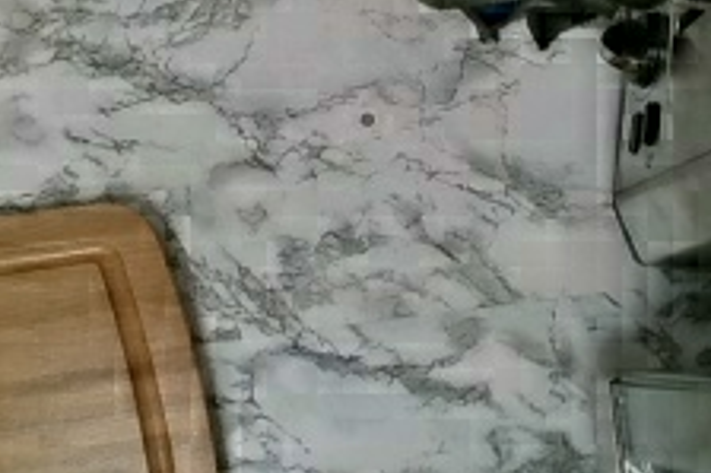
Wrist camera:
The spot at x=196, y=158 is 0.0 centimetres above the counter.
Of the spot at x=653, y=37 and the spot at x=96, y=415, the spot at x=96, y=415 is lower.
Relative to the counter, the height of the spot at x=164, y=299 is 1.9 centimetres.
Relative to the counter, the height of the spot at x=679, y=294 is 0.0 centimetres.
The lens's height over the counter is 41.2 centimetres.
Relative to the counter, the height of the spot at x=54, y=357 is 1.8 centimetres.
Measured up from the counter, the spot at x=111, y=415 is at 1.8 centimetres.
